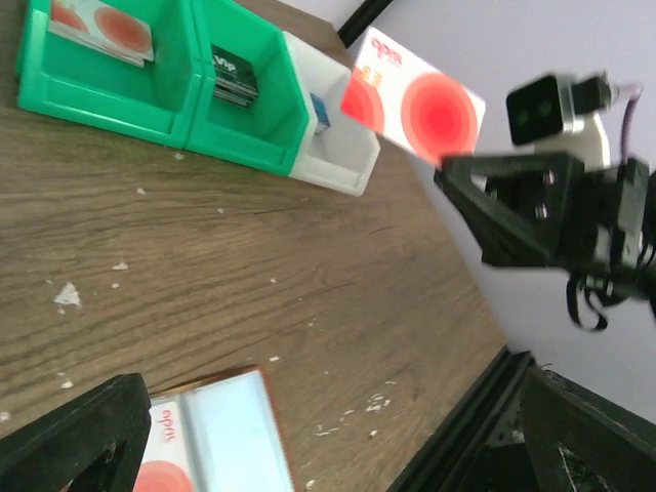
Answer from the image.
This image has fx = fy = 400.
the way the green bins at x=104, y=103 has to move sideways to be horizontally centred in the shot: right.
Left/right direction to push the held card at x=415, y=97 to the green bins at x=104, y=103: left.
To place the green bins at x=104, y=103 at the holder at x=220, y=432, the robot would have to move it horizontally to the right in the image.
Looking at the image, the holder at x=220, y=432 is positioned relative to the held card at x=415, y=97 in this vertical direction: down.
